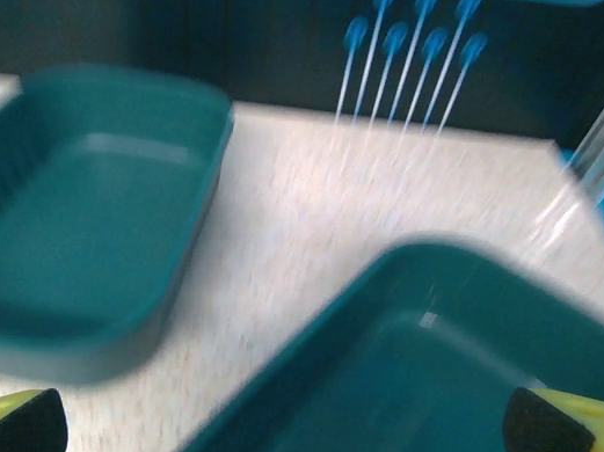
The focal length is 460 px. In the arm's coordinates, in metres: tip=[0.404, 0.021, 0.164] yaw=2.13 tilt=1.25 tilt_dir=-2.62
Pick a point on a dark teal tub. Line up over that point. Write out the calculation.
Dark teal tub: at (68, 240)
Where the gripper would land: below the picture
Gap right in the picture ≈ -0.134 m
Gap up in the picture ≈ 0.183 m
Picture right, in the arm's axes = (cos(yaw), sin(yaw)) = (cos(2.13), sin(2.13)) = (-0.531, 0.848)
Picture up, in the arm's axes = (-sin(yaw), cos(yaw)) = (-0.848, -0.531)
Move = gap right * picture right + gap up * picture up = -0.134 * (-0.531, 0.848) + 0.183 * (-0.848, -0.531) = (-0.084, -0.211) m
Target = tip + move = (0.404, 0.021) + (-0.084, -0.211) = (0.320, -0.190) m
Distance to move = sqrt((-0.084)^2 + (-0.211)^2) = 0.227 m
Lined up before the move (within 0.02 m)? 0.227 >= 0.02, so no
